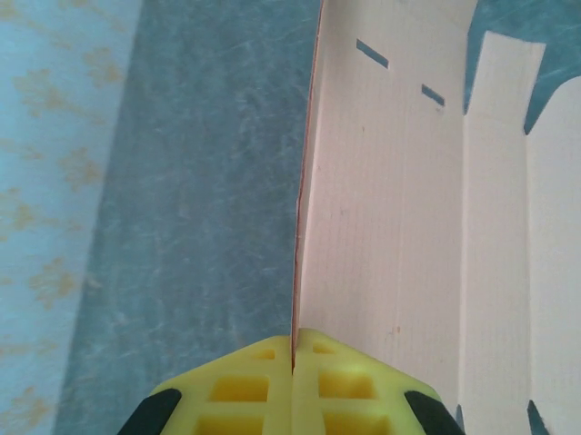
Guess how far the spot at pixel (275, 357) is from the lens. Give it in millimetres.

approx. 77 mm

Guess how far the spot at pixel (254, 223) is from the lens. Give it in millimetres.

approx. 346 mm

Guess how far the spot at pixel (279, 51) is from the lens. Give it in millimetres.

approx. 380 mm

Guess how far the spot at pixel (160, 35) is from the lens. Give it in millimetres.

approx. 488 mm

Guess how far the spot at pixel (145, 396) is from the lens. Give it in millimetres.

approx. 360 mm

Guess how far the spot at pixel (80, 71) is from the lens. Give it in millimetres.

approx. 449 mm

